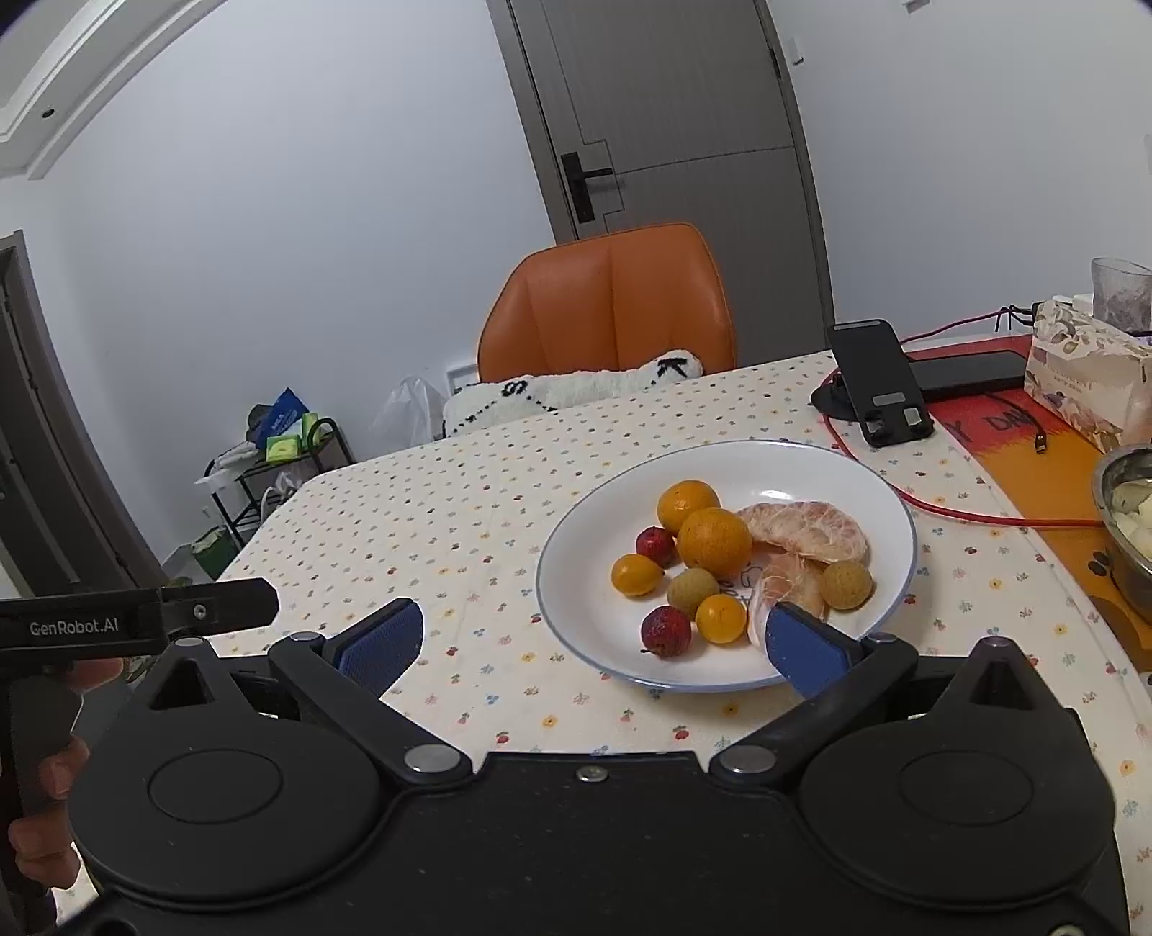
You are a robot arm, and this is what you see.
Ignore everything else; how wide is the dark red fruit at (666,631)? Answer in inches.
Around 1.0 inches

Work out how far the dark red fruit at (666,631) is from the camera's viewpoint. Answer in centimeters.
Around 24.9 centimeters

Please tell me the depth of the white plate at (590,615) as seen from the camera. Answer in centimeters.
Around 28.6 centimeters

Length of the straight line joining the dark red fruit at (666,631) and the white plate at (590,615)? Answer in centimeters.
Around 5.2 centimeters

